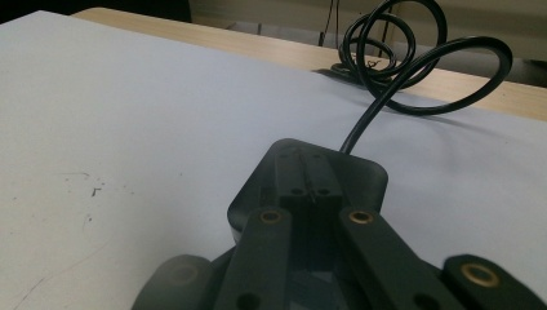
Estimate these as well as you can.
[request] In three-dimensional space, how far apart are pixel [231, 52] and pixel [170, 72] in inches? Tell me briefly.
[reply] Straight line: 4 in.
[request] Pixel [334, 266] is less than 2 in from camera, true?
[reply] Nope
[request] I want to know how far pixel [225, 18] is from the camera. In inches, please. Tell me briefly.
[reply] Close to 57 in.
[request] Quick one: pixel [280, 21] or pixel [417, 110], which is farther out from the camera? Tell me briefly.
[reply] Pixel [280, 21] is deeper.
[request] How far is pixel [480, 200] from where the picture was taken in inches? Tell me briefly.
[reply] Looks like 7 in.
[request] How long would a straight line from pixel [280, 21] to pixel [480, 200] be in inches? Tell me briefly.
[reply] They're about 52 in apart.
